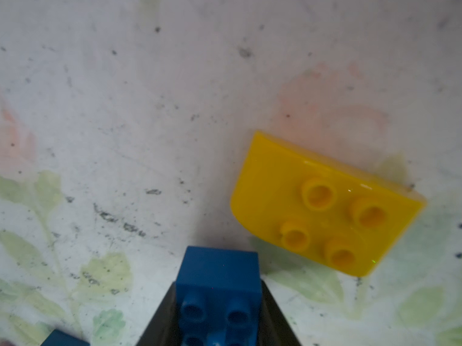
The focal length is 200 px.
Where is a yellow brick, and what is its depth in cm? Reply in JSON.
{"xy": [319, 207], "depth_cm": 6.7}
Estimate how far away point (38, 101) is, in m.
0.10
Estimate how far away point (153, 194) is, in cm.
10.5
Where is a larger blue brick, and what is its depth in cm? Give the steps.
Pixel: (218, 283)
Opposite edges: (176, 296), (261, 296)
Span in the image = 261 - 176 = 85 px
True span: about 3.1 cm
Depth = focal length * true span / span in the image = 200 * 3.1 / 85 = 7.3 cm
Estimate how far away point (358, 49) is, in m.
0.07
